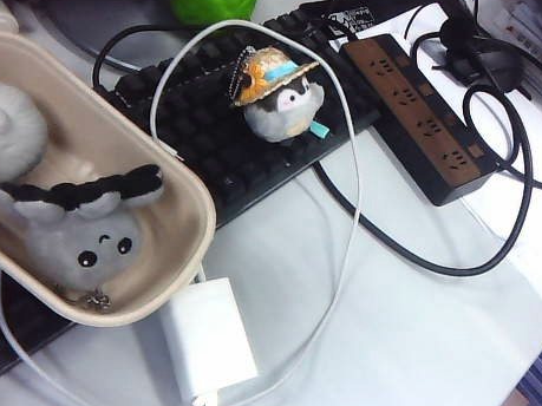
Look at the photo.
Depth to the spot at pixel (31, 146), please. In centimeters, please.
About 30.5 cm.
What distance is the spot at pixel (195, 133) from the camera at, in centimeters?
Looks like 41.6 cm.
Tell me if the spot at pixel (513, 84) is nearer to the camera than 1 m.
Yes
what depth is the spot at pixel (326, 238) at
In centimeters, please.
Estimated at 44.7 cm.
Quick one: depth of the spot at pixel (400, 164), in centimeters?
53.3 cm.
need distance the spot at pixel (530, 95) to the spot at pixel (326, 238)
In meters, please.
About 0.416 m.
